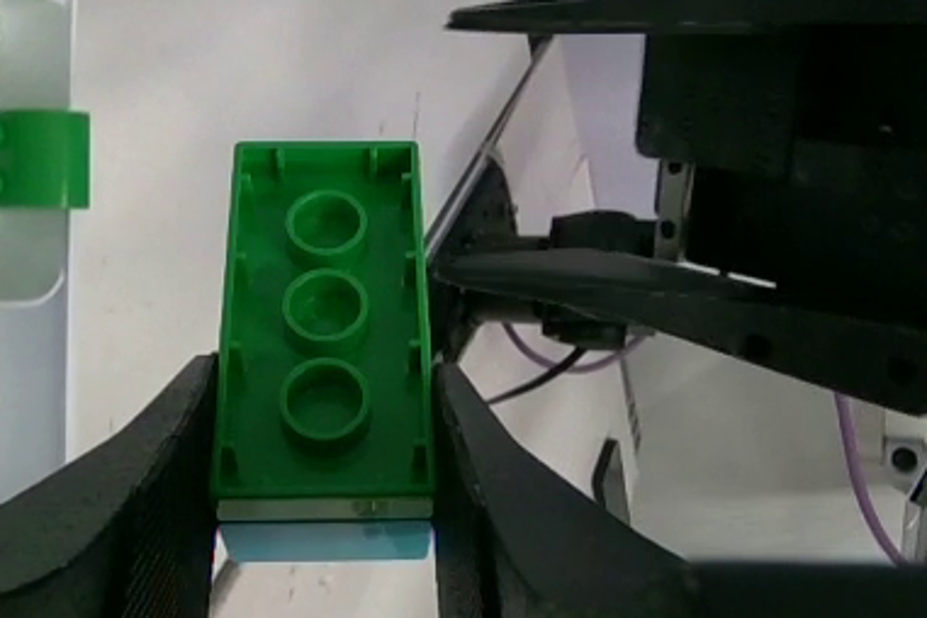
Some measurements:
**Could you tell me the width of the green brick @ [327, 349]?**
3.1 cm.

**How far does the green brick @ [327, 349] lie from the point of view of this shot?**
14.2 cm.

